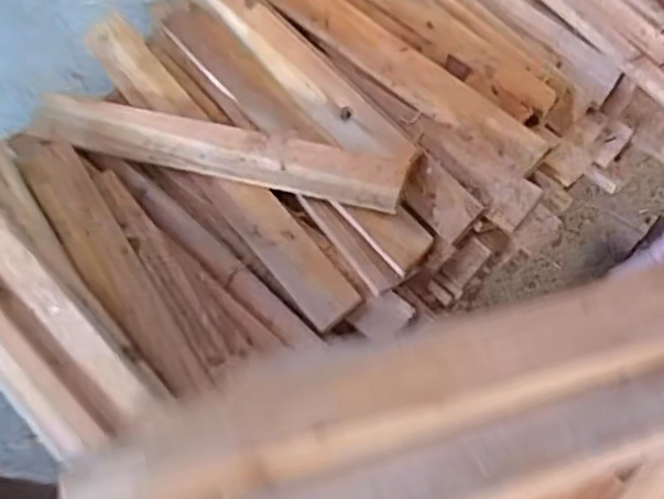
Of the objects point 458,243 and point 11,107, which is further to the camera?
point 11,107

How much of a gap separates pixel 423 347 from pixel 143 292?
20.41 inches

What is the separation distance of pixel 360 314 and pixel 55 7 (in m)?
1.009

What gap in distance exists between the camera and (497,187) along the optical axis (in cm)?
79.8

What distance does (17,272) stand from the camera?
2.698ft

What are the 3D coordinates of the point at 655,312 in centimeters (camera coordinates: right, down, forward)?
(17.5, 3.3, 32.9)

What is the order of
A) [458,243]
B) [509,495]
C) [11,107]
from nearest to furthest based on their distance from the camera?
[509,495] → [458,243] → [11,107]

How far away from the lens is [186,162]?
90.1 centimetres

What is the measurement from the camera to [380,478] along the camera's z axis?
1.048ft

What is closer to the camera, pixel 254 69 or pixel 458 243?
pixel 458 243

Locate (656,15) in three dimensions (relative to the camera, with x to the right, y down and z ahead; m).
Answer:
(0.426, -0.303, 0.844)

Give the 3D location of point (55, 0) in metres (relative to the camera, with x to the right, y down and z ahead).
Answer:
(-0.489, -0.450, 1.493)

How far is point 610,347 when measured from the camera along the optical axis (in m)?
0.318

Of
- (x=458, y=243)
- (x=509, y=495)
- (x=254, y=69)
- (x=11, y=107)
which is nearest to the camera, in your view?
(x=509, y=495)

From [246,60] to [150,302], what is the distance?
1.131 ft

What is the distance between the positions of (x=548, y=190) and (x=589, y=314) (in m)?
0.548

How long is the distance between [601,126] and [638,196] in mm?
315

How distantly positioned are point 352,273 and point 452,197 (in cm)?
15.1

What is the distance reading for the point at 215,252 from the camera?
0.871 m

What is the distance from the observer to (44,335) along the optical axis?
779 millimetres

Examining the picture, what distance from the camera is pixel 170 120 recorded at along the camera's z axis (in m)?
0.907

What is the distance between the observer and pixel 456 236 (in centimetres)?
80.3
